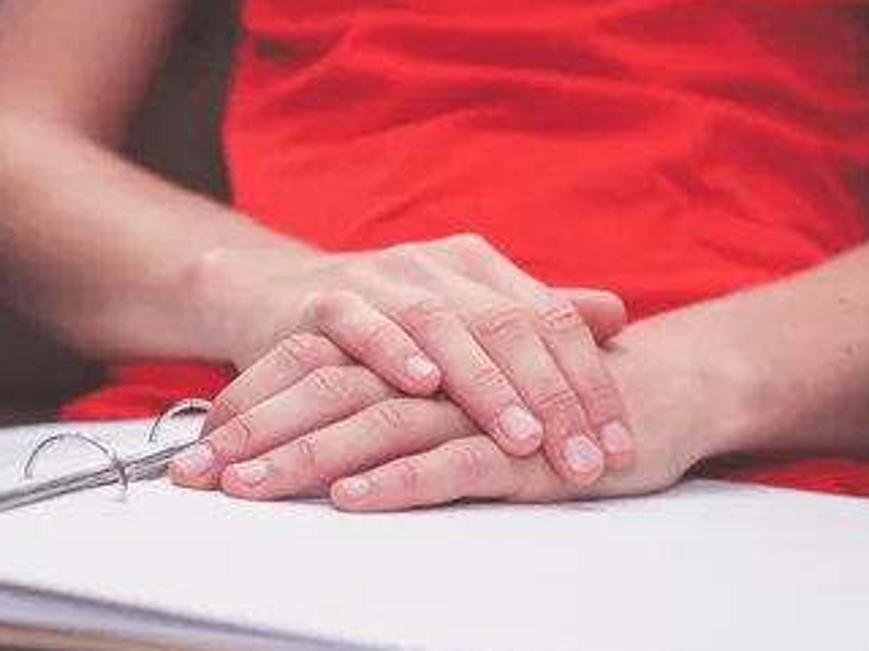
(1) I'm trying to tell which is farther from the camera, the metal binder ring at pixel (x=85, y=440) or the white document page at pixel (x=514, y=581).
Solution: metal binder ring
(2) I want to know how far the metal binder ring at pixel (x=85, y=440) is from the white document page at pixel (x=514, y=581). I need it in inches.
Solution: 6.5
